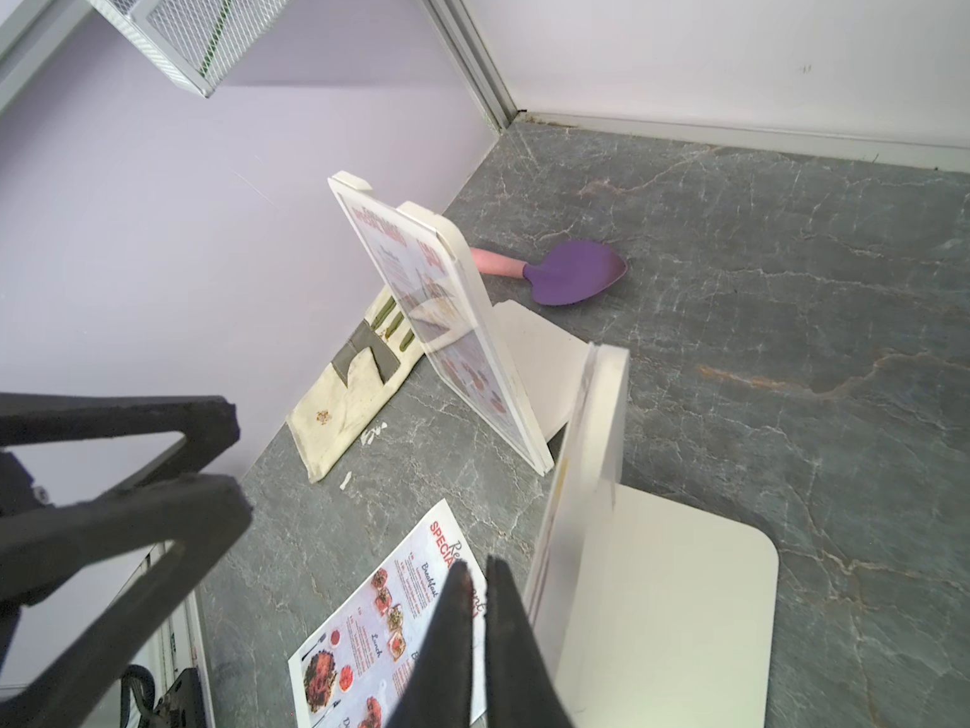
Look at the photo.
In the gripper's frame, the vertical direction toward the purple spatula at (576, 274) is down.
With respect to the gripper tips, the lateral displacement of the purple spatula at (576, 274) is 9.5 cm to the right.
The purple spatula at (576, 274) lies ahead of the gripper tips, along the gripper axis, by 32.8 cm.
